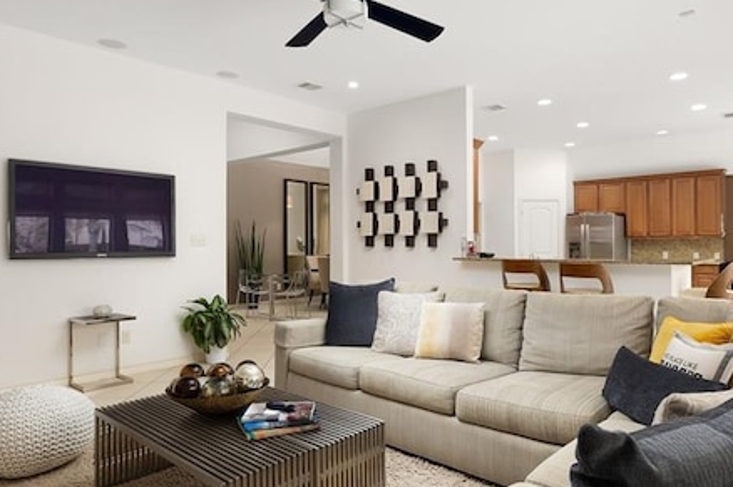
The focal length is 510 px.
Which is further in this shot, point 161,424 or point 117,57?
point 117,57

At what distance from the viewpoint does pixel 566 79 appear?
16.8 feet

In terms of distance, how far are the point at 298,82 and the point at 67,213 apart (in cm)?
244

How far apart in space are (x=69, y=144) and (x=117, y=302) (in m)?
1.37

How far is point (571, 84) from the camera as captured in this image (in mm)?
5271

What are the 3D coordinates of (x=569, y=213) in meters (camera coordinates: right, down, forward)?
(3.58, -0.52, 8.77)

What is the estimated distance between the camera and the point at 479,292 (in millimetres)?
3221

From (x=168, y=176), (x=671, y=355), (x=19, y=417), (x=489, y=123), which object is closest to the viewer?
(x=671, y=355)

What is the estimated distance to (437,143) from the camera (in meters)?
5.62

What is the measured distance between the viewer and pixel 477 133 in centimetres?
767

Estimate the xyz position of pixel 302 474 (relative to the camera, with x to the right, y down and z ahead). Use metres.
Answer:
(-0.23, 0.85, 1.88)

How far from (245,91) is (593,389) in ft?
15.1

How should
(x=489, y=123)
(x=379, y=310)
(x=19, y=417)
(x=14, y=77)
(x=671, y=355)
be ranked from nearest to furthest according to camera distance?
(x=671, y=355) < (x=19, y=417) < (x=379, y=310) < (x=14, y=77) < (x=489, y=123)

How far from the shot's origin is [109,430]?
95.7 inches

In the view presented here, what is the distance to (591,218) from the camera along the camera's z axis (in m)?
8.10

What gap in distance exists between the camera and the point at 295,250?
10.4m

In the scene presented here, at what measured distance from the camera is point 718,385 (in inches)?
66.3

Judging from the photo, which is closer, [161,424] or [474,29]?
[161,424]

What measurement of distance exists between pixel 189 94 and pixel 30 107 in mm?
1329

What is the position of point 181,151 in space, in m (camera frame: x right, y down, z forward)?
(-1.75, -0.87, 5.08)

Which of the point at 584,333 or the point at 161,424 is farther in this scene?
the point at 584,333

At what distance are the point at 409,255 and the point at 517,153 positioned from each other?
4.17 m

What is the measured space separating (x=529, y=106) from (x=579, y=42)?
196cm
